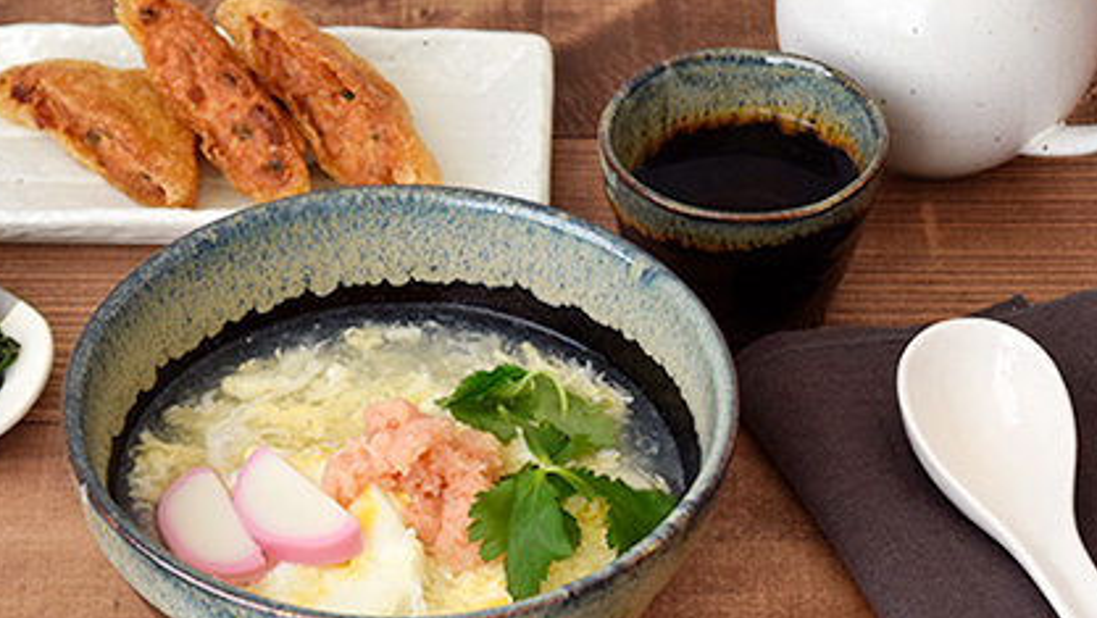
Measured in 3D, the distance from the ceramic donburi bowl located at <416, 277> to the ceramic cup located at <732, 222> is 90 mm.
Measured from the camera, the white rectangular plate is 846 mm away.
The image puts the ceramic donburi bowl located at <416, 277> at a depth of 719 mm.
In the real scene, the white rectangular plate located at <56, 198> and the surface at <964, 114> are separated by 287 mm, point to point.
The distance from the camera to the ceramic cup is 730 mm.
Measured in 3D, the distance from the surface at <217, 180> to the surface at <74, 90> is 54 mm.
